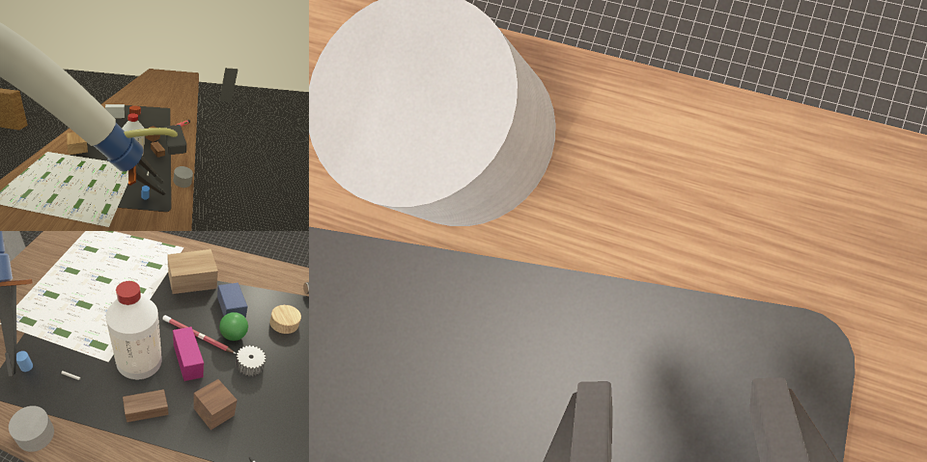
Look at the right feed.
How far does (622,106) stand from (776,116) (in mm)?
39

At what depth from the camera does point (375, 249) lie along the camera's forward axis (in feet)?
0.588

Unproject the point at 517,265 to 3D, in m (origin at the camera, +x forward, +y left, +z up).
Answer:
(0.172, 0.026, -0.009)

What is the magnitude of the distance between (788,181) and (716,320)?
39 mm

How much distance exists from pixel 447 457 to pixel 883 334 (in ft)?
0.365

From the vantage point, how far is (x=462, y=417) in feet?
0.554

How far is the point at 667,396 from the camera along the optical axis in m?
0.160

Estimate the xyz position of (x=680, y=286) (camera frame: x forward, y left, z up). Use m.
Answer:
(0.165, -0.016, -0.014)

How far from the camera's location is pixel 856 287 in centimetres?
15.7

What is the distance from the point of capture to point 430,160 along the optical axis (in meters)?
0.147

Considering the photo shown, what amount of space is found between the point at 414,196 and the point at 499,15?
1002 mm

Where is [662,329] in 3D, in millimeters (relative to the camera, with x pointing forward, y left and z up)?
(163, -11, -24)

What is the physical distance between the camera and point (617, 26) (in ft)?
3.410

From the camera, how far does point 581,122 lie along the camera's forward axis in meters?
0.175

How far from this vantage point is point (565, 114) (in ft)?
0.578

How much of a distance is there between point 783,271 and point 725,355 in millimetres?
25

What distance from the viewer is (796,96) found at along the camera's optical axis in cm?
97.5

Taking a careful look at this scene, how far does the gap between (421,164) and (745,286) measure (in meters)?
0.081
